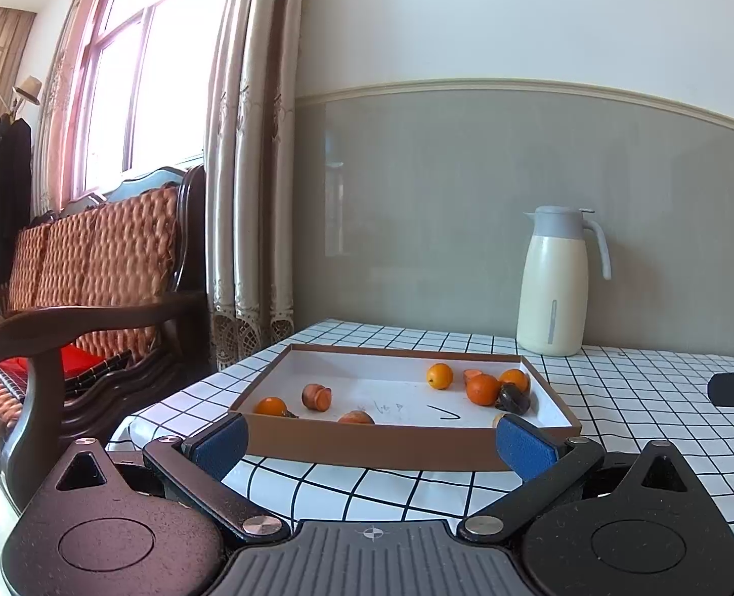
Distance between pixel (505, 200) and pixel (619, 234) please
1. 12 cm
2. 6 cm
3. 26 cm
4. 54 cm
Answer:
3
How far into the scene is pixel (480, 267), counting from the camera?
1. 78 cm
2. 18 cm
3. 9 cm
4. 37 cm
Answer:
1
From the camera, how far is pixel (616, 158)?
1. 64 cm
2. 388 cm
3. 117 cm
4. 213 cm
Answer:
1
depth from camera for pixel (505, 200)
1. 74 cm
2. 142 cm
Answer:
1
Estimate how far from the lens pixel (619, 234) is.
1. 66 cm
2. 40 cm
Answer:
1
